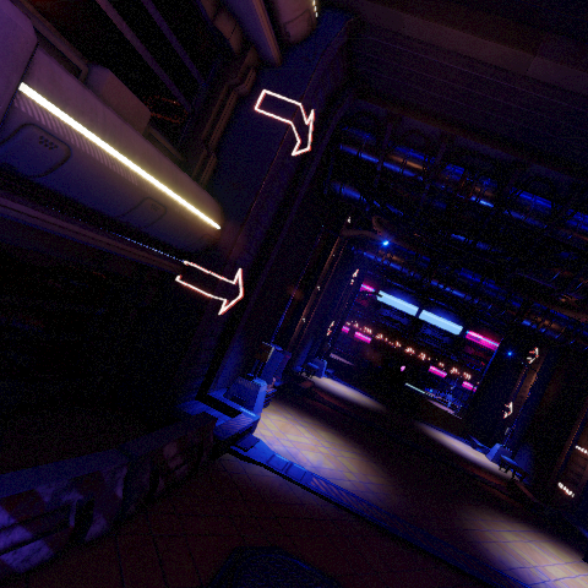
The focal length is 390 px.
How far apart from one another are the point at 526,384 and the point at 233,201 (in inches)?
908

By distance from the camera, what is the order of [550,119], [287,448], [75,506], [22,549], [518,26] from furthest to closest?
1. [287,448]
2. [550,119]
3. [518,26]
4. [75,506]
5. [22,549]

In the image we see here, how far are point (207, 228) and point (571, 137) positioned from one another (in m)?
8.03

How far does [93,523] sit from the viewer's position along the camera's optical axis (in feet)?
14.7

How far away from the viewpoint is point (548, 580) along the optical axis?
27.6 feet

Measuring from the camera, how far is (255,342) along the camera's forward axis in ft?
44.4

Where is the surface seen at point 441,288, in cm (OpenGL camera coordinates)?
(786, 26, -2013)

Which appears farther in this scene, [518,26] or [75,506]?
[518,26]

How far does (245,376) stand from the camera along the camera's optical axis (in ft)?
36.0

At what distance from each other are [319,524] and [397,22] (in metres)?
9.63

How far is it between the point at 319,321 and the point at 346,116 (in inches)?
536

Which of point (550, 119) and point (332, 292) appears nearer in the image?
point (550, 119)

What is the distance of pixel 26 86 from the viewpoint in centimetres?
396

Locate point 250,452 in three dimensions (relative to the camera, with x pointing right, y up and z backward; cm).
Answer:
(-92, -348, -845)

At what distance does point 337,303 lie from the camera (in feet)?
81.6

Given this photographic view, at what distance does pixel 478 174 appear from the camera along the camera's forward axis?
10.7 m

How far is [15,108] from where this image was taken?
3.88 meters

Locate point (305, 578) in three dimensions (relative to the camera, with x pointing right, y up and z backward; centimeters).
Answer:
(17, -392, -513)

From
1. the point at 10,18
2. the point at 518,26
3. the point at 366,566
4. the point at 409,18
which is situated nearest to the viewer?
the point at 10,18

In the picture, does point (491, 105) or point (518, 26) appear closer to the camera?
point (518, 26)

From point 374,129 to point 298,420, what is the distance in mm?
9400

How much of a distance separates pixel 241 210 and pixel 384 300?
3616 cm

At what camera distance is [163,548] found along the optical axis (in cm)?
488
